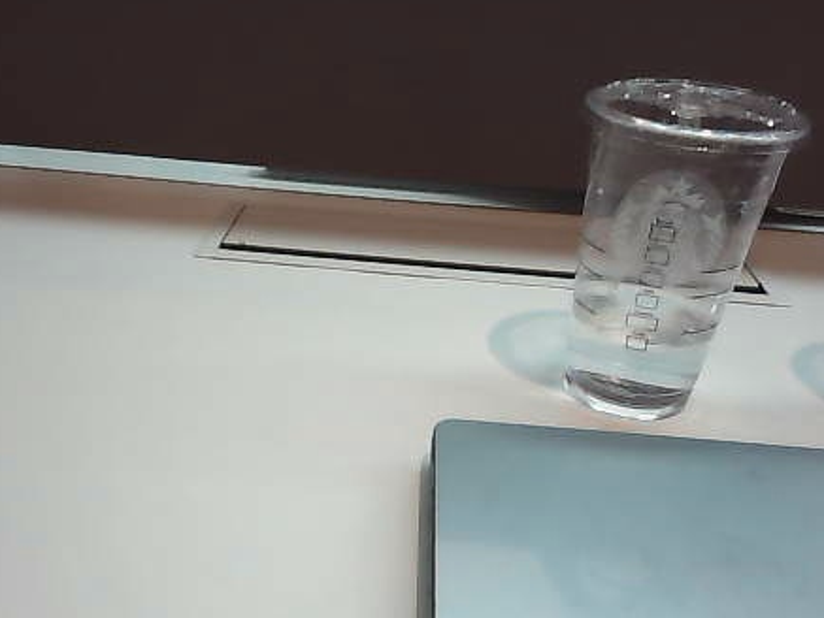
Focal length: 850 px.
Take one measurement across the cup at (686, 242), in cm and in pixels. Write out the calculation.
Physical span ~ 15.8 cm
Edge pixels: (673, 414), (699, 83)
Apparent span = sqrt((699 - 673)**2 + (414 - 83)**2) = 332 px
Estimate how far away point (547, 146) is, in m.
0.667
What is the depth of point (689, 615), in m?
0.289
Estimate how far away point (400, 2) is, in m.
0.615
